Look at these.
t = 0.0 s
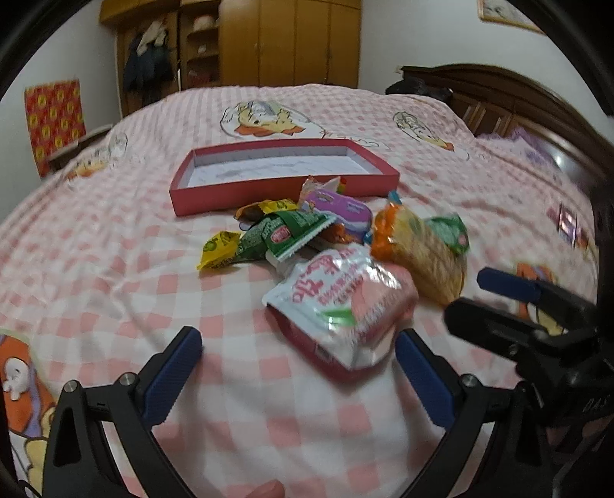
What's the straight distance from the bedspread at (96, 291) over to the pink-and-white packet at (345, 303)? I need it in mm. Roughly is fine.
My estimate is 178mm.

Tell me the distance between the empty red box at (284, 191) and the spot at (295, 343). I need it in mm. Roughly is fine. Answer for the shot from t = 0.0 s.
The distance is about 171mm.

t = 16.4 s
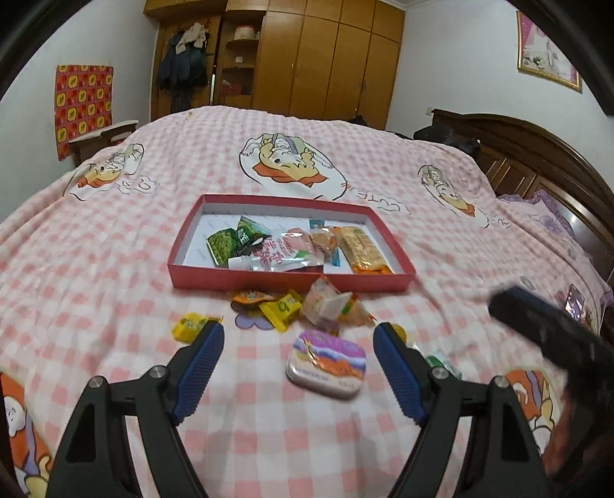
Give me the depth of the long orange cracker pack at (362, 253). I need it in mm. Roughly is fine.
Somewhere near 291mm.

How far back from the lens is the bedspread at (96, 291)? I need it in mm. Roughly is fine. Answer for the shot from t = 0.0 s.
129mm from the camera.

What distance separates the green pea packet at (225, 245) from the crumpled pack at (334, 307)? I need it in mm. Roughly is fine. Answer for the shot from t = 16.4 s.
Around 143mm.

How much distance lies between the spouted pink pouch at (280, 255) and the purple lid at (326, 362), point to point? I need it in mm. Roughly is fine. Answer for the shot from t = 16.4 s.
About 123mm apart.

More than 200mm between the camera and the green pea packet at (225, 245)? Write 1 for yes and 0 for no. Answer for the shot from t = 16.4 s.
1

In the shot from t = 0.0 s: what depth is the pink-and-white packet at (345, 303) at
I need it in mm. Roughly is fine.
118mm.

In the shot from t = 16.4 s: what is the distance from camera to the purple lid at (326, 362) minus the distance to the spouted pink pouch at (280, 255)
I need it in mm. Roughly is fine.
Depth difference is -85mm.

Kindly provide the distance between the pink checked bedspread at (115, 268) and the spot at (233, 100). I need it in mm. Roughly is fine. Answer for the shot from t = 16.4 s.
About 2821mm apart.

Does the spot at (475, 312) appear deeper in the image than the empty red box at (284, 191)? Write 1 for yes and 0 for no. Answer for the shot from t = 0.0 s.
0

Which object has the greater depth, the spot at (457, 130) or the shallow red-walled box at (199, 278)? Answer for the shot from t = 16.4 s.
The spot at (457, 130) lies farther out.

